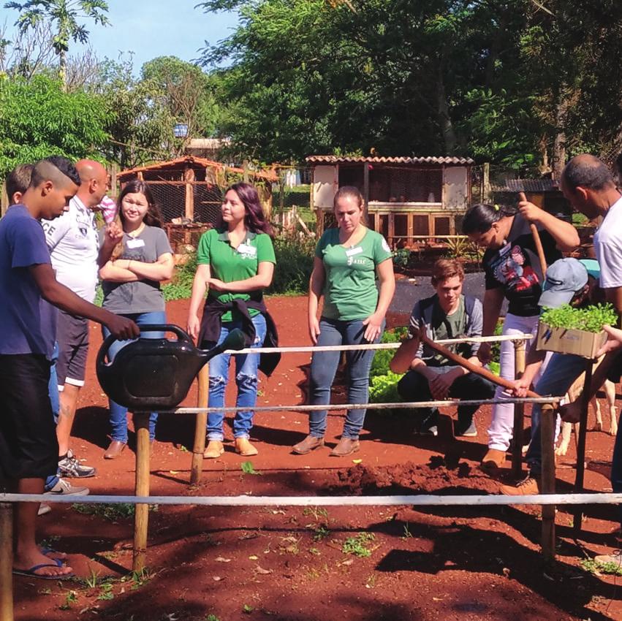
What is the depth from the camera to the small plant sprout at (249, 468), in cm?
542.6
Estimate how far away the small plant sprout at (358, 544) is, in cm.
405.9
